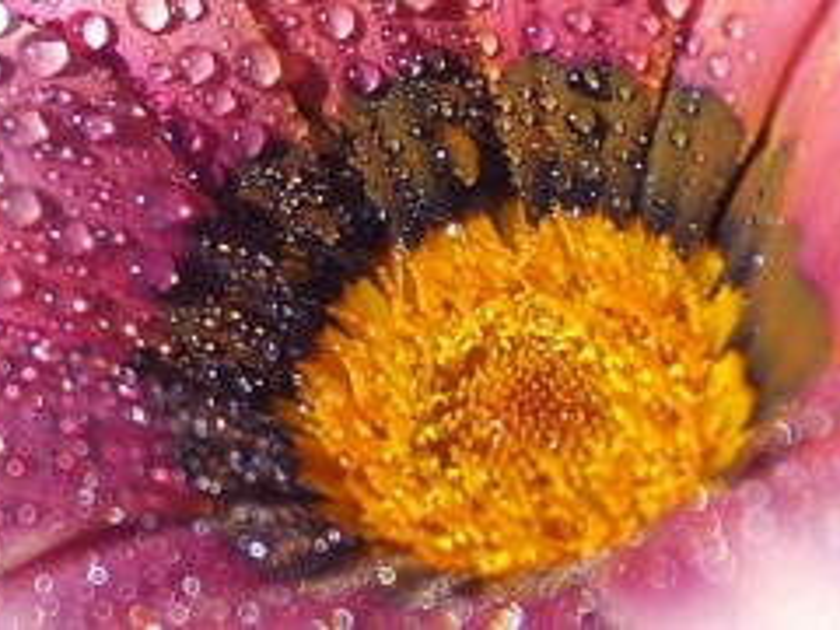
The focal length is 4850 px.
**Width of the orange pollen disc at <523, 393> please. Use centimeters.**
Close to 1.7cm.

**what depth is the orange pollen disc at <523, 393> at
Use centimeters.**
Roughly 18.8cm.

